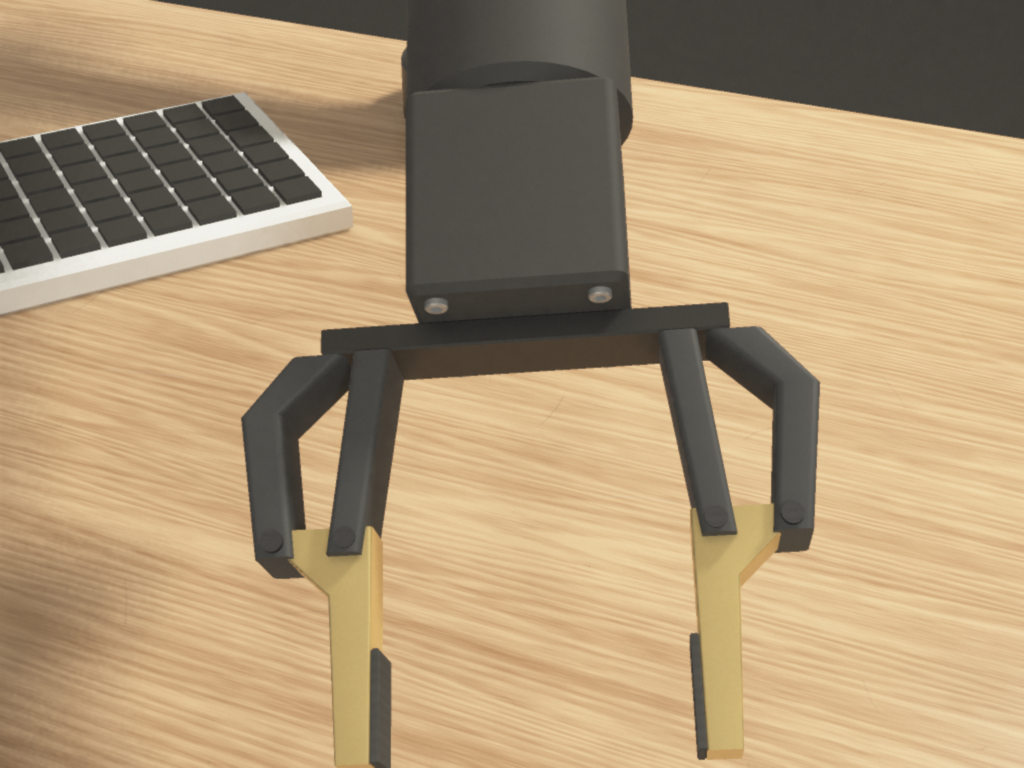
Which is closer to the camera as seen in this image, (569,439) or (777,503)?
(777,503)

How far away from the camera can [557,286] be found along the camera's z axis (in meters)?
0.305

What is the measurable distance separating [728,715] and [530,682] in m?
0.147

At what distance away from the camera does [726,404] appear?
0.536 meters

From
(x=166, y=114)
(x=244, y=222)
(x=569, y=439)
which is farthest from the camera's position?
(x=166, y=114)

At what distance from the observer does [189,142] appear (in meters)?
0.671

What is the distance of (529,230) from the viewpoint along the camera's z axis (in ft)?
1.009

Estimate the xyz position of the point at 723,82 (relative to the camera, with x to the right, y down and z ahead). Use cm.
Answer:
(37.5, -53.5, 265.3)

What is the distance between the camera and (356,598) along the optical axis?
0.300m

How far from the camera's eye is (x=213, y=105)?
0.704m

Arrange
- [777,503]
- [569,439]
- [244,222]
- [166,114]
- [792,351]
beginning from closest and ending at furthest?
1. [777,503]
2. [569,439]
3. [792,351]
4. [244,222]
5. [166,114]

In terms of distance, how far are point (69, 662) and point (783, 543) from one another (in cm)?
22.8

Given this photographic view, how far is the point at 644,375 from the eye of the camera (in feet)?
1.807

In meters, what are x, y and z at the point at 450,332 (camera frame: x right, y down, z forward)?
(-0.013, -0.011, 0.317)

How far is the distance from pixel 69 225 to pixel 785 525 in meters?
0.403

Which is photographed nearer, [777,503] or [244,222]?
[777,503]

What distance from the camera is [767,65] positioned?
8.907ft

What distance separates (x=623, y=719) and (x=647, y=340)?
0.462ft

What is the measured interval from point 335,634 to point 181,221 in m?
0.349

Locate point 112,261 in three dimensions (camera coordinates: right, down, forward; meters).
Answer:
(-0.159, -0.049, 0.593)

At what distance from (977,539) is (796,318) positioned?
136mm

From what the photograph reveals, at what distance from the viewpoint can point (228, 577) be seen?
18.14 inches

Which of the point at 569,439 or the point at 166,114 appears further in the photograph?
the point at 166,114
